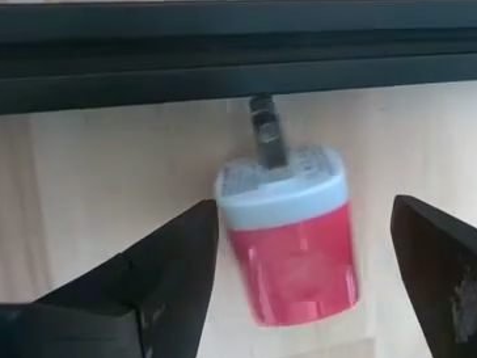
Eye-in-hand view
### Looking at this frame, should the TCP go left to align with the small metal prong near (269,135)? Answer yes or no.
yes

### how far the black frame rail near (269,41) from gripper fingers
about 45 mm

